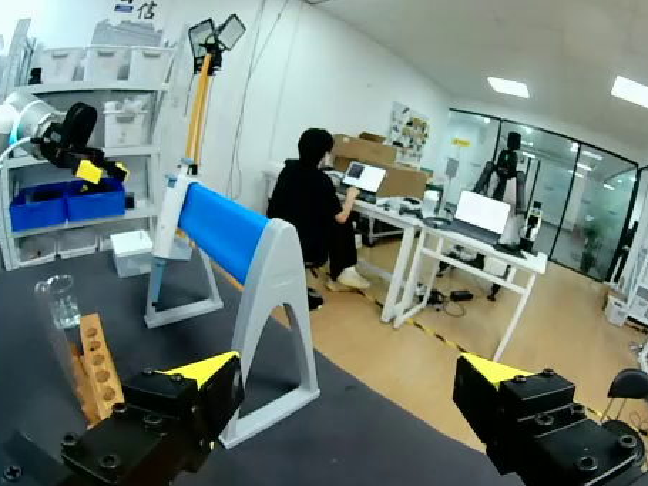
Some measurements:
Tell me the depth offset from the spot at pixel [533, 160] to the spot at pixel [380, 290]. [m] -1.87 m.
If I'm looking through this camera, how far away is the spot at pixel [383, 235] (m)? 3.63 m.
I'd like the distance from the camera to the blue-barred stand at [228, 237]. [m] 0.31 m.
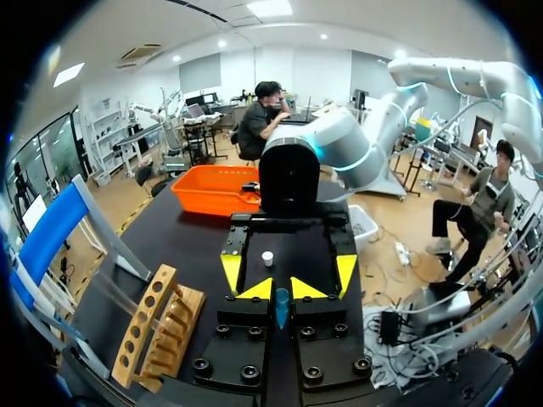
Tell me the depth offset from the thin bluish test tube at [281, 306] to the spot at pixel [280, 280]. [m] 0.25 m.
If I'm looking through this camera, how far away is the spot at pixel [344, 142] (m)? 0.29 m.
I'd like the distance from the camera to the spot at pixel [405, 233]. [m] 1.48 m.
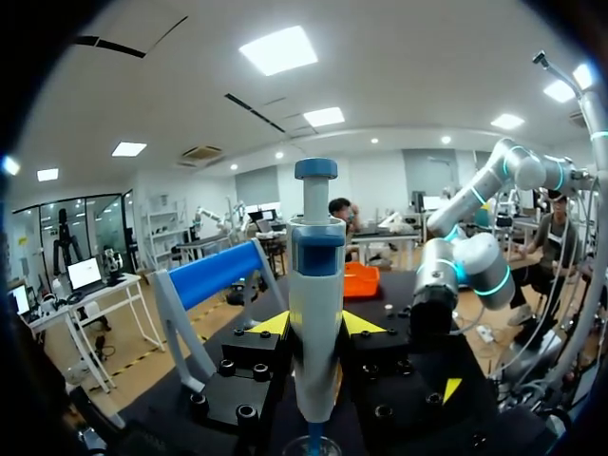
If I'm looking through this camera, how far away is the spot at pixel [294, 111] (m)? 2.68 m.
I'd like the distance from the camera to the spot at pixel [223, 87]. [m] 1.66 m.
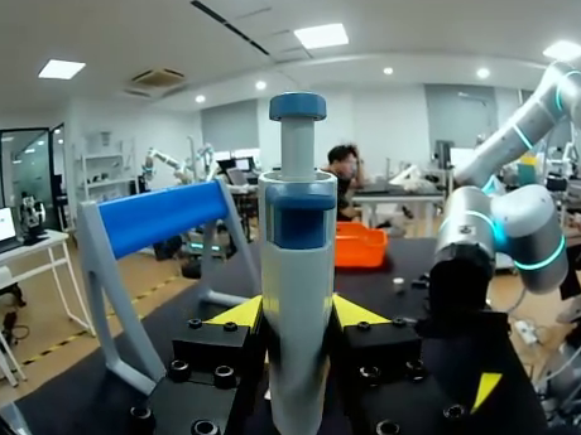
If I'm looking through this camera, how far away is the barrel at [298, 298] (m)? 0.08 m.
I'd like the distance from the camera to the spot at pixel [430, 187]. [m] 1.97 m.
